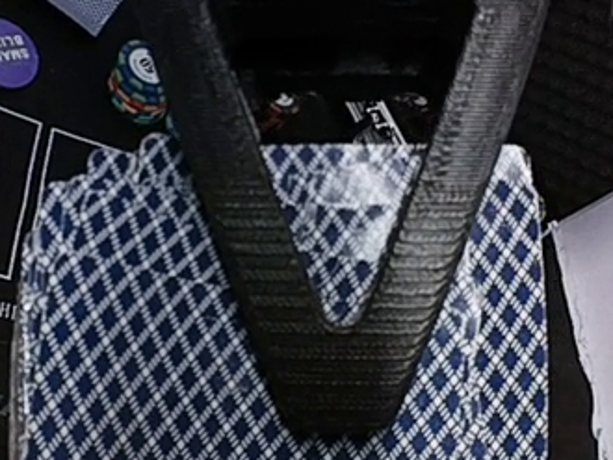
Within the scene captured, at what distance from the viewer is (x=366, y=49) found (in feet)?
0.33

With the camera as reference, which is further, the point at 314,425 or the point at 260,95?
the point at 260,95

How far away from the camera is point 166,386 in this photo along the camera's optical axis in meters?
0.08

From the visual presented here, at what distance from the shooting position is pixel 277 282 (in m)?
0.08

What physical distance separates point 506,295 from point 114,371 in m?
0.06

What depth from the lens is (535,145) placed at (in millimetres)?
619

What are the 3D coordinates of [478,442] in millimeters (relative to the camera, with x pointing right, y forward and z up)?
(24, 82, -29)

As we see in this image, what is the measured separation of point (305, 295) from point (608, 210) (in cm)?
69.4

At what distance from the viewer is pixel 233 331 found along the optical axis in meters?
0.08

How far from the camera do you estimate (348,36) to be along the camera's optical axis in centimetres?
9.6

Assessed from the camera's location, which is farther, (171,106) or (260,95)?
(260,95)

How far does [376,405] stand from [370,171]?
0.03 meters

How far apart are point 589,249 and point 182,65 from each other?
0.69 meters

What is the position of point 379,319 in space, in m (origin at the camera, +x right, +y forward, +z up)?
(0.010, 0.082, -0.012)

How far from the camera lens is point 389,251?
0.277 feet

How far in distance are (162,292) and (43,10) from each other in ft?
1.11

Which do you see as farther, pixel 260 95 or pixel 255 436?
pixel 260 95

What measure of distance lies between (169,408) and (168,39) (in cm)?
4.9

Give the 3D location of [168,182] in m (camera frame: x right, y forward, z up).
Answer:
(-0.019, 0.085, 0.006)

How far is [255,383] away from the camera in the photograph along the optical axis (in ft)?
0.27

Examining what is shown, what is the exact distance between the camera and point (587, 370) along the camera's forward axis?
633mm
